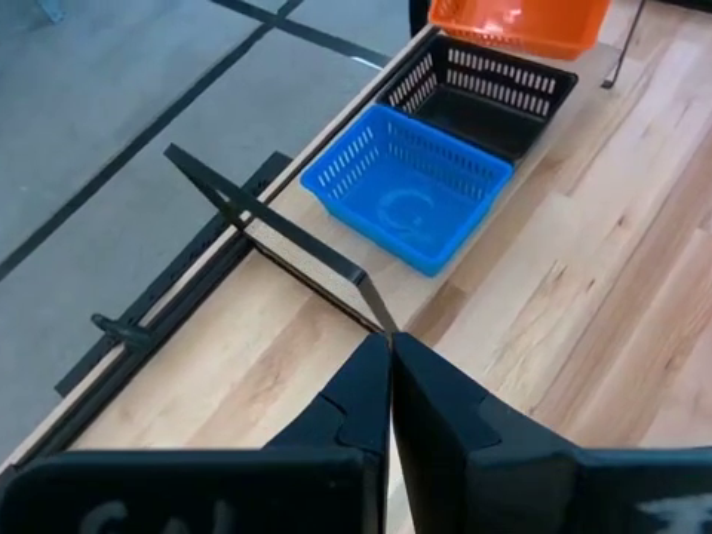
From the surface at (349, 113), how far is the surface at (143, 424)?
Straight line: 0.417m.
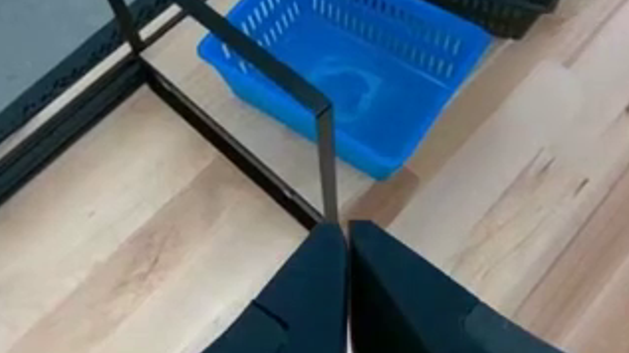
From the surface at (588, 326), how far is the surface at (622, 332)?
Straight line: 0.020m.
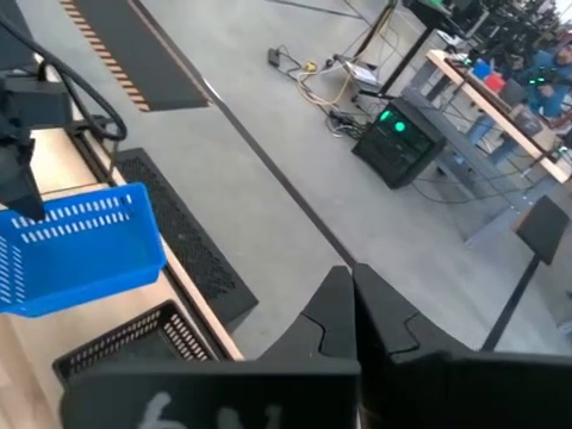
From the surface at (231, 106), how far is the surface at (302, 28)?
Straight line: 2.112m.
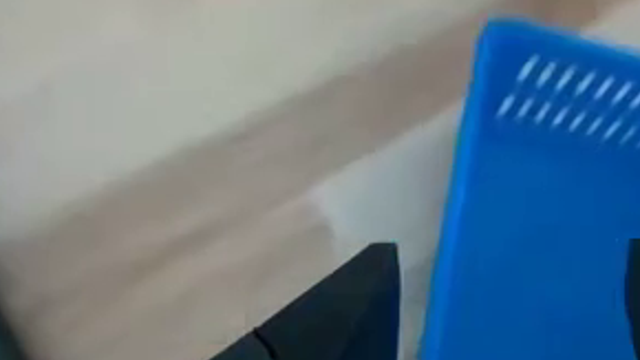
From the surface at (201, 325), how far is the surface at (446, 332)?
Straight line: 0.085m.
